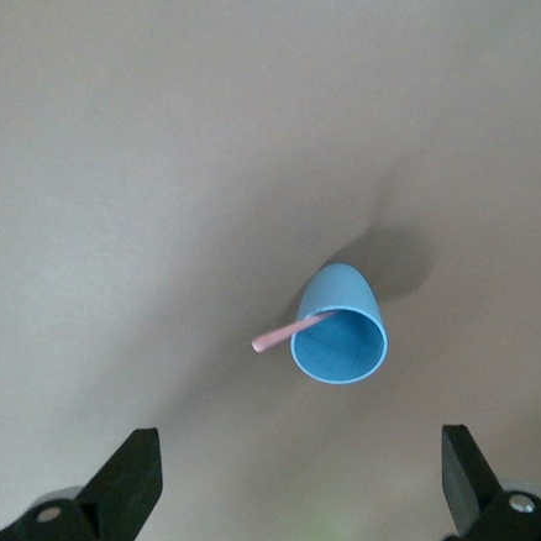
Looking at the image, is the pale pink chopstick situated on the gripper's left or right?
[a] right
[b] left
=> [b]
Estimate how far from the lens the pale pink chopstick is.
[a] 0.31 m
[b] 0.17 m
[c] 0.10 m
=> [a]
